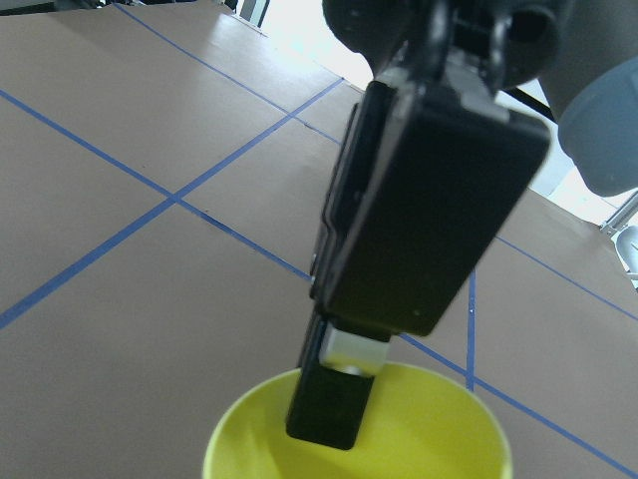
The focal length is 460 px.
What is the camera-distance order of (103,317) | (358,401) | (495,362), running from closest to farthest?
1. (358,401)
2. (103,317)
3. (495,362)

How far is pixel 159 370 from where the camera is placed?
1.215ft

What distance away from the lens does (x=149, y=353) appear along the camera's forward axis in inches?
14.86

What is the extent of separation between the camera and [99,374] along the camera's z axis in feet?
1.138

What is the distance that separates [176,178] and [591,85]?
1.530ft

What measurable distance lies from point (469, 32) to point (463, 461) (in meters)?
0.148

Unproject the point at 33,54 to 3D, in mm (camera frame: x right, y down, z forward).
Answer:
(-390, -255, 629)

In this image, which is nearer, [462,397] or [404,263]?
[404,263]

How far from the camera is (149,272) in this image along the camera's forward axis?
44.0 cm

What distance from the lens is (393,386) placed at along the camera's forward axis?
0.604 feet

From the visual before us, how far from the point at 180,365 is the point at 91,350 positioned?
0.069 metres

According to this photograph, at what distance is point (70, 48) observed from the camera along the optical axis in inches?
26.96

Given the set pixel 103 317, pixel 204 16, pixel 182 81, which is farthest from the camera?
pixel 204 16

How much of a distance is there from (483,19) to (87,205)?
0.447 meters

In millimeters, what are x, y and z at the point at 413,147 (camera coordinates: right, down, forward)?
(20, -20, 99)

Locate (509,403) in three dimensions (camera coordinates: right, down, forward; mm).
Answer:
(220, 187, 533)

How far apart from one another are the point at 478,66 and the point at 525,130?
2.9cm

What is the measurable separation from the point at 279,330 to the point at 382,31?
0.351 m

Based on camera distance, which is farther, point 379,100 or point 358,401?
point 358,401

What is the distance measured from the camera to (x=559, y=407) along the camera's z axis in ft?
1.870

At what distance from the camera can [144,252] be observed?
1.491ft

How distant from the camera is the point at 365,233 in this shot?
0.115m
